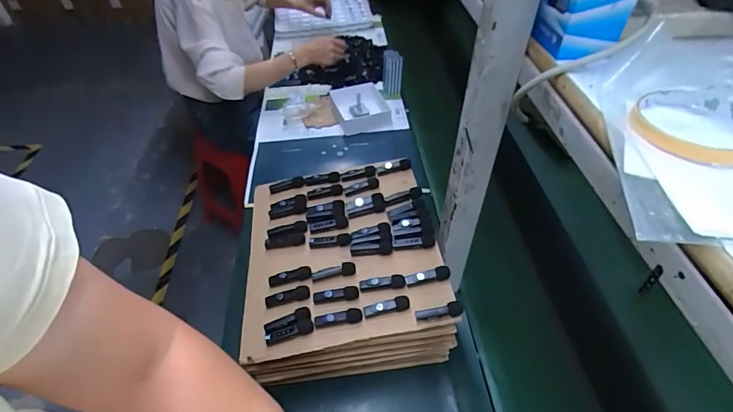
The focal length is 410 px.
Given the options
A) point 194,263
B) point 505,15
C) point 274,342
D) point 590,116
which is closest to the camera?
point 590,116

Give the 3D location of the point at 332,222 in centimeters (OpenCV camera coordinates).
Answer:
(-5.7, 2.7, 67.9)

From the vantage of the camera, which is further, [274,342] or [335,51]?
[335,51]

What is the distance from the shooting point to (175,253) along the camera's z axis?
169.8cm

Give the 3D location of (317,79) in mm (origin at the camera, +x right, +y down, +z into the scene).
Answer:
(-147, -381, 1232)

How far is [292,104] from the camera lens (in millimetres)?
1116

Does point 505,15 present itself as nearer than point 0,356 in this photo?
No

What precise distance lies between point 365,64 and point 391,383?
0.893 meters

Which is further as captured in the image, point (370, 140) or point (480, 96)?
point (370, 140)

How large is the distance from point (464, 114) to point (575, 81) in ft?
0.465

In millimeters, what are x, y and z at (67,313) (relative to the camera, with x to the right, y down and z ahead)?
(-184, 66, 252)

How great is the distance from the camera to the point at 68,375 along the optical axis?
10.93 inches

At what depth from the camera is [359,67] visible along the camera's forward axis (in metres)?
1.203

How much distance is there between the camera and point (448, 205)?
22.58 inches

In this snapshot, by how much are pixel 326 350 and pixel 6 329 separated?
1.281 ft

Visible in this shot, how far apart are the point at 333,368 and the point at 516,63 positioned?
475 millimetres

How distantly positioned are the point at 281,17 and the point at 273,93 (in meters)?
0.383

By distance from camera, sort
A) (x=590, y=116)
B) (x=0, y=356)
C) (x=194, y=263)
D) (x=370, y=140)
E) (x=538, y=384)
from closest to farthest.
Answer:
1. (x=0, y=356)
2. (x=590, y=116)
3. (x=538, y=384)
4. (x=370, y=140)
5. (x=194, y=263)

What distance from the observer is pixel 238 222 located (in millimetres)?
1779

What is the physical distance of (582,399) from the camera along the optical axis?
686 millimetres

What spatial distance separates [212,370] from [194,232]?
5.146ft

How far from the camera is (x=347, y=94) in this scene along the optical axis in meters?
1.110

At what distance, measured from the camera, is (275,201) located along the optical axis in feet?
2.412
